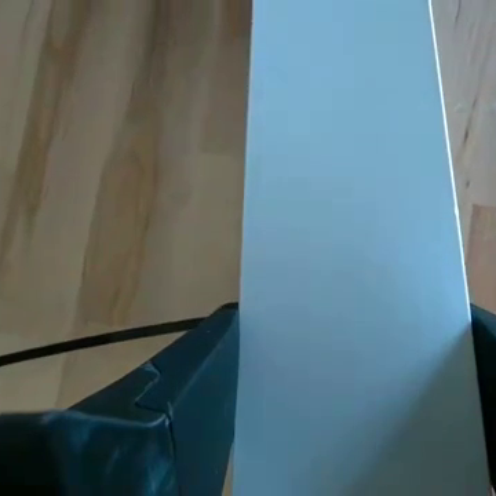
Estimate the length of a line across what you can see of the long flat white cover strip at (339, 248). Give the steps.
Physical size ≈ 4.7 cm
Opposite edges: (243, 248), (462, 248)
Size in pixels = 462 - 243 = 219 px
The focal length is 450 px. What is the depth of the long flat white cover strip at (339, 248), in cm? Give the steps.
Distance from the camera = focal length × physical size / size in pixels = 450 × 4.7 / 219 = 9.7 cm
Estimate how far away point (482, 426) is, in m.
0.09
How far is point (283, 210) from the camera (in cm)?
9.8
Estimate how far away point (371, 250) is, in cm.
9.3
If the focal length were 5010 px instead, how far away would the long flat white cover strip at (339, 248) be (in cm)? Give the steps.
Distance from the camera = focal length × physical size / size in pixels = 5010 × 4.7 / 219 = 107.5 cm
